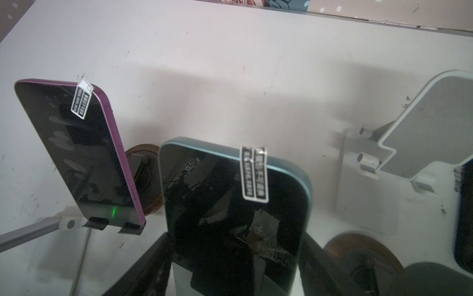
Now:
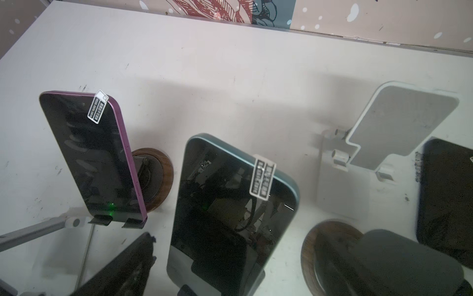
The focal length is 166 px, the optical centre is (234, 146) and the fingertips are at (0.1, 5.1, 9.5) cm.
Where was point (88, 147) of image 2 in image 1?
[75, 145]
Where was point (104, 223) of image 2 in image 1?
[99, 227]
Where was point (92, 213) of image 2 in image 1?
[87, 215]
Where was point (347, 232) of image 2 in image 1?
[371, 247]
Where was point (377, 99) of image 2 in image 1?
[429, 93]
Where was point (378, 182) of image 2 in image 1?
[412, 192]
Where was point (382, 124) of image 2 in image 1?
[430, 125]
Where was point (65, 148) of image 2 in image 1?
[50, 146]
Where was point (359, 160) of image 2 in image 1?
[392, 166]
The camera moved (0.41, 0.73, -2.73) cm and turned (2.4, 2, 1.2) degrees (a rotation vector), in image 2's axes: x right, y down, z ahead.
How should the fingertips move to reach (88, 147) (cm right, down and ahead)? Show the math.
Same point in image 1: (75, 145)
Lens distortion: small
With the camera's turn undone = (75, 145) rotated by (-2.4, -2, -1.2) degrees = (63, 156)
Parallax in x = 63 - 88 = -25 px
Pixels from centre = 63 - 234 = -171 px
Depth = (focal length * move right - pixels from centre * move ahead) / parallax = (166 * 0.41 - (-171) * (-2.73)) / (-25) = (68.06 - 466.83) / (-25) = -398.77 / (-25) = 16.0 cm
Right of the camera = (x - centre x) * depth / focal length = (88 - 234) * 16.0 / 166 = -14.1 cm
Down from the camera = (y - centre y) * depth / focal length = (147 - 146) * 16.0 / 166 = 0.1 cm
Offset = (right, down, depth) - fingertips = (-14.1, 0.1, 16.0) - (0.1, 5.1, 9.5) = (-14.2, -5.0, 6.5) cm
Would the fingertips close on that exact spot? no
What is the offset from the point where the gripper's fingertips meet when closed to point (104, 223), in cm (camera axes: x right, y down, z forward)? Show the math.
Same point in image 1: (99, 227)
Lens distortion: small
With the camera's turn undone = (99, 227) rotated by (-2.4, -2, -1.2) degrees = (88, 241)
Parallax in y = 241 - 223 = 18 px
Pixels from centre = 241 - 146 = 95 px
Depth = (focal length * move down - pixels from centre * move ahead) / parallax = (166 * 0.73 - 95 * (-2.73)) / 18 = (121.18 - (-259.35)) / 18 = 380.53 / 18 = 21.1 cm
Right of the camera ≈ -16.6 cm
Down from the camera ≈ 9.2 cm
Offset = (right, down, depth) - fingertips = (-16.6, 9.2, 21.1) - (0.1, 5.1, 9.5) = (-16.7, 4.1, 11.6) cm
Would the fingertips close on that exact spot? no
